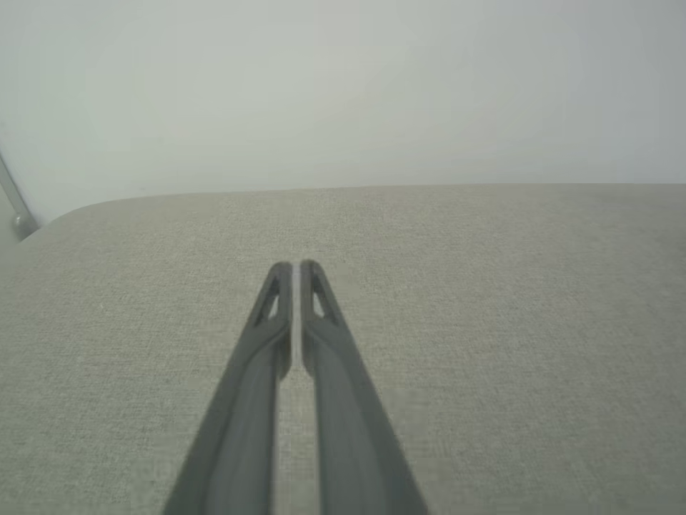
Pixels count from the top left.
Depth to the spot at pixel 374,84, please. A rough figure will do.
59 cm
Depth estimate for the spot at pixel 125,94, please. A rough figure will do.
58 cm
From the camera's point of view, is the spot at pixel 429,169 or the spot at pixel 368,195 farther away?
The spot at pixel 429,169
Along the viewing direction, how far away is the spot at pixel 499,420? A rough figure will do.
21 cm
